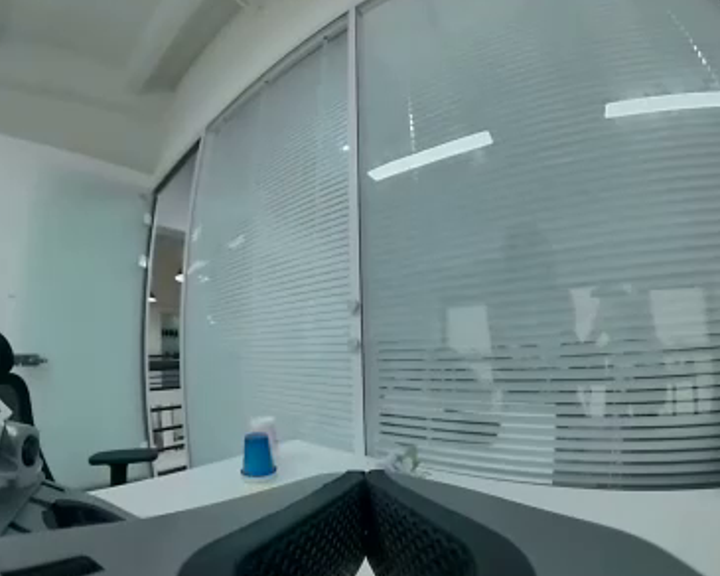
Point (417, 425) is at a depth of 24 in.
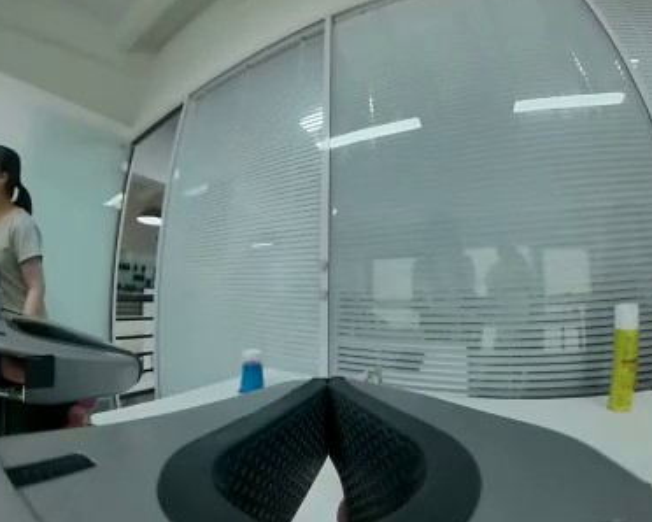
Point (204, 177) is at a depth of 51 in.
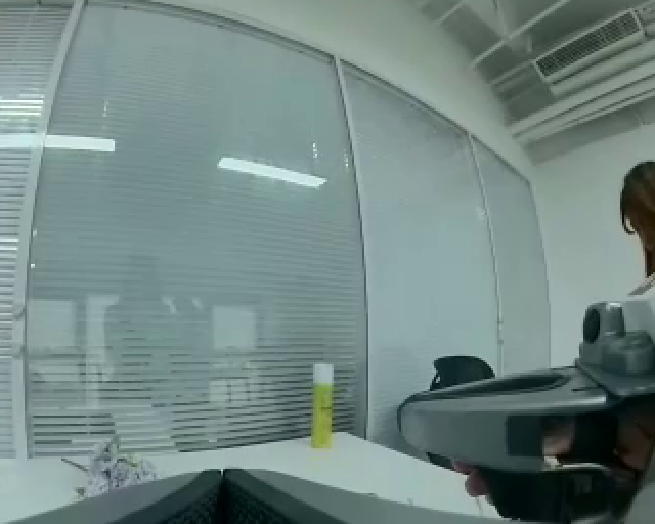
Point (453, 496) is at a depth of 20 in.
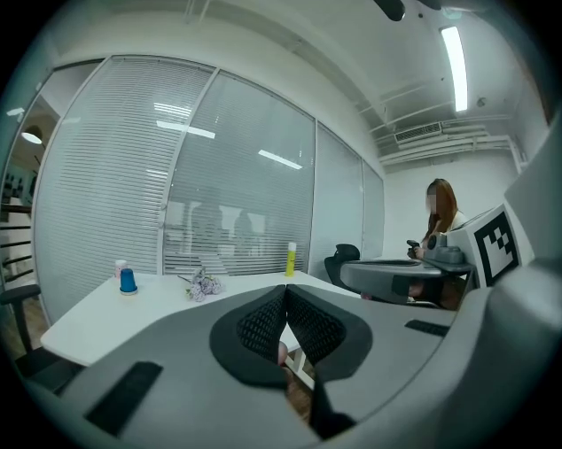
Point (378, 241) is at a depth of 87 in.
